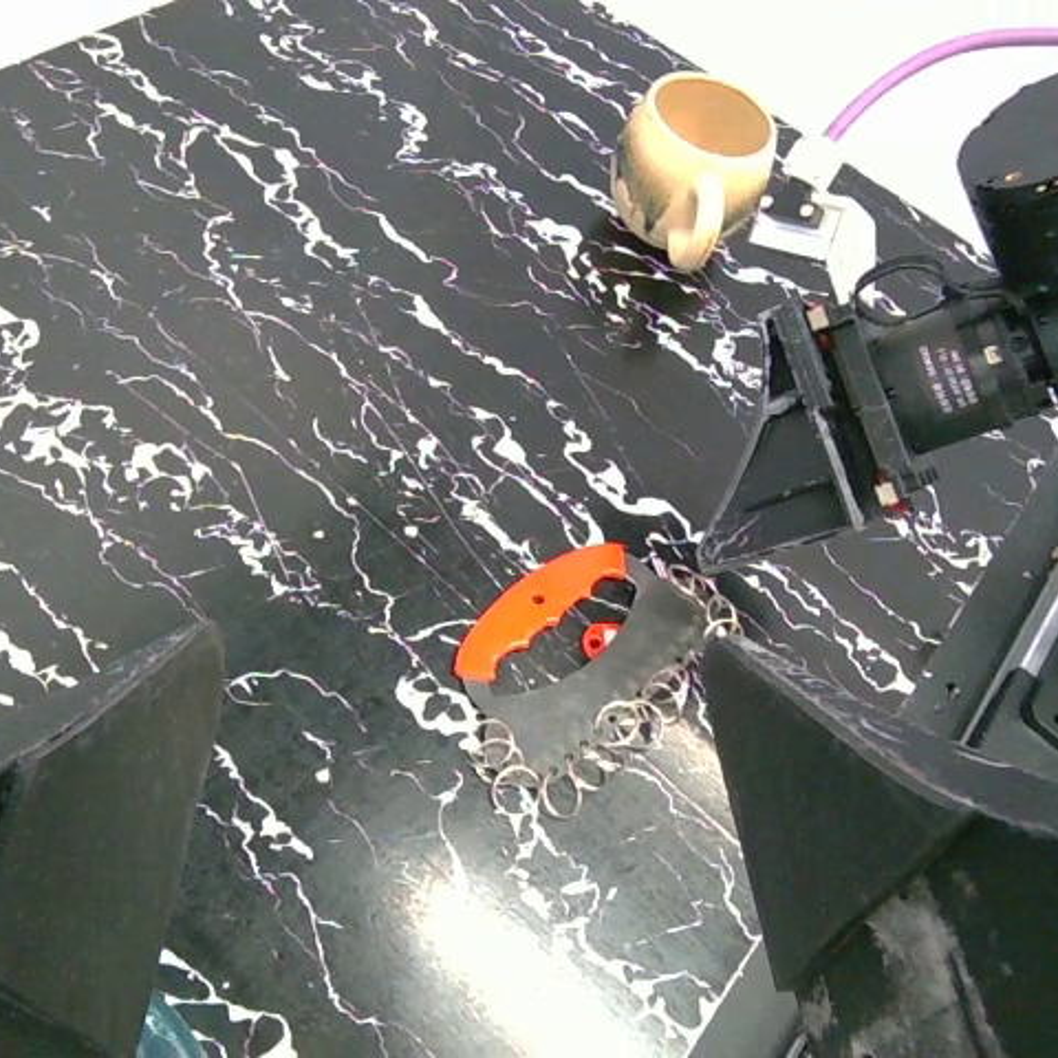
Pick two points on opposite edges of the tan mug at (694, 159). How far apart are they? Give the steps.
Actual size: about 11.1 cm
Opposite edges: (636, 233), (746, 95)
Size in the image = sqrt((746 - 636)^2 + (233 - 95)^2) = 176 px
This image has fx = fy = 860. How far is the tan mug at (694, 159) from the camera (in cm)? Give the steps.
Depth = focal length * actual size / size in the image = 860 * 11.1 / 176 = 54.2 cm
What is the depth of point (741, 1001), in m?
0.379
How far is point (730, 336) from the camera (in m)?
0.572
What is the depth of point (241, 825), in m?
0.377
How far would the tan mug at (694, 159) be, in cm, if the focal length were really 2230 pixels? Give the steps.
Depth = focal length * actual size / size in the image = 2230 * 11.1 / 176 = 140.6 cm
